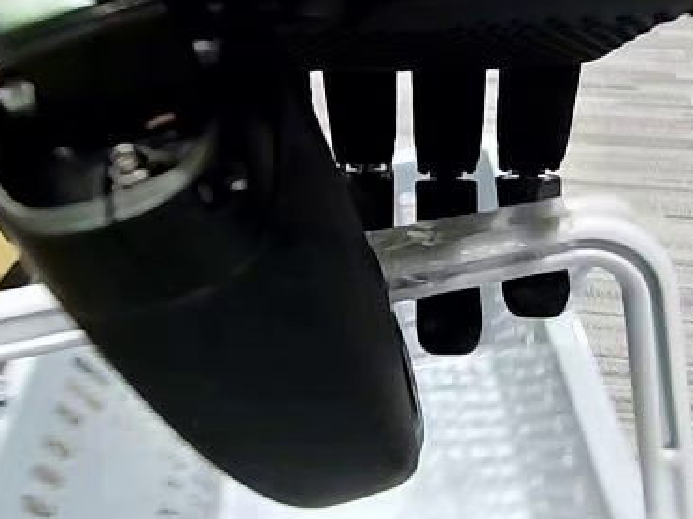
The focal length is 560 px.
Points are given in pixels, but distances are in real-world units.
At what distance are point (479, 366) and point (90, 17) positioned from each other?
0.362m

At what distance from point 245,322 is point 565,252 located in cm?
6.1

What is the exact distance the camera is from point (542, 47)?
69 millimetres

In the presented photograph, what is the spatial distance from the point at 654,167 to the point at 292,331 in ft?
3.636

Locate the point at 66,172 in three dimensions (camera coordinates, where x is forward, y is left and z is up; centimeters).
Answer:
(5.9, 2.8, 0.9)

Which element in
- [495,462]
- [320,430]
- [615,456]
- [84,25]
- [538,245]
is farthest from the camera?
[495,462]

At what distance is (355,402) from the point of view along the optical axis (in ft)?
0.241

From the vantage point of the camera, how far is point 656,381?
0.123 metres

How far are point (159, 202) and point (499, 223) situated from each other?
0.205 feet

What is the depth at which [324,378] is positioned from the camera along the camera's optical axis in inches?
2.78

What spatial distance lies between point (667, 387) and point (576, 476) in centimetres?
14.9

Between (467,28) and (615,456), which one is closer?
(467,28)

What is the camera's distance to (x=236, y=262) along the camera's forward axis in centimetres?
6.1

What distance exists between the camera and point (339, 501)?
88mm

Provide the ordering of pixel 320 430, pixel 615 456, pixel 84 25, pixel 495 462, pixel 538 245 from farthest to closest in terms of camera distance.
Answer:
pixel 495 462 > pixel 615 456 > pixel 538 245 > pixel 320 430 > pixel 84 25

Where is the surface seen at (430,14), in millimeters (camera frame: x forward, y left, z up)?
(53, -8, 24)

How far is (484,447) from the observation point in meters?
0.338

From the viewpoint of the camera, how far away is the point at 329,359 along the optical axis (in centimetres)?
7.0

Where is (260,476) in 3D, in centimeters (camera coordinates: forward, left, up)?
(8.2, 1.2, -3.0)

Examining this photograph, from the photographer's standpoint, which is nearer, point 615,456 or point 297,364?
point 297,364

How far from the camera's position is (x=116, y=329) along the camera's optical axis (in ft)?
0.210

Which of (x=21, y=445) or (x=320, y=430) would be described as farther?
(x=21, y=445)

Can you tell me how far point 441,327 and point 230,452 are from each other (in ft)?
0.183
